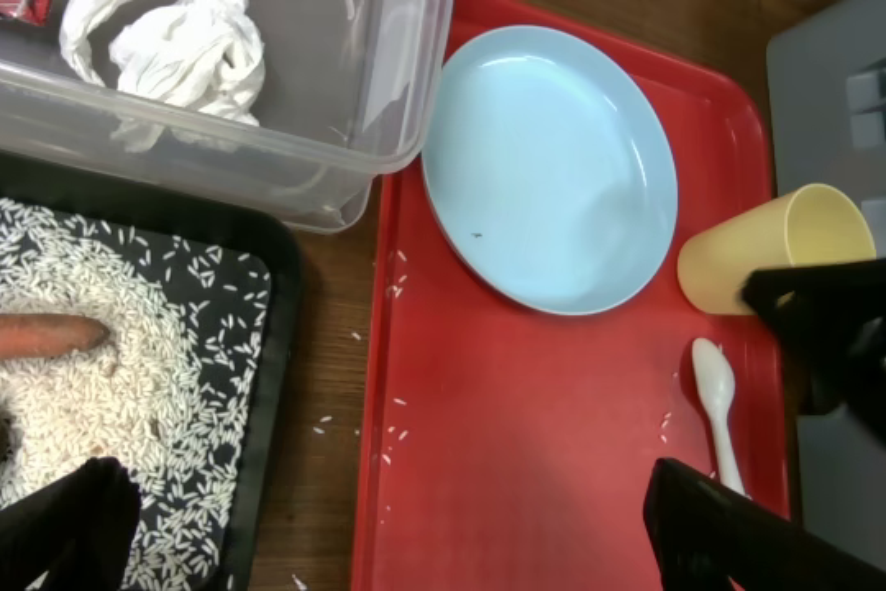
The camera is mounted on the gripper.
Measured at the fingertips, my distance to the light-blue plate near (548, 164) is 11.6 inches.
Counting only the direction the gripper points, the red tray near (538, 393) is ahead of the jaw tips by 7.5 inches.
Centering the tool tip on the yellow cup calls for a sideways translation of 9.9 inches right.
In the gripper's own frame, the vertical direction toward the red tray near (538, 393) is down.
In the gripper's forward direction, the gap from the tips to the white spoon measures 8.8 inches.
